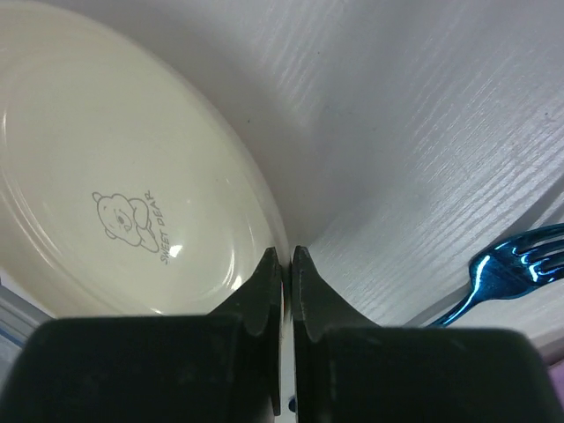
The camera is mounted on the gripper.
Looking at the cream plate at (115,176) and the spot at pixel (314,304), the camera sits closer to the spot at pixel (314,304).
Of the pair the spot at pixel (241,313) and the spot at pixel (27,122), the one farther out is the spot at pixel (27,122).
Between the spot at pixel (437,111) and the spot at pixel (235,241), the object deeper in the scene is the spot at pixel (235,241).
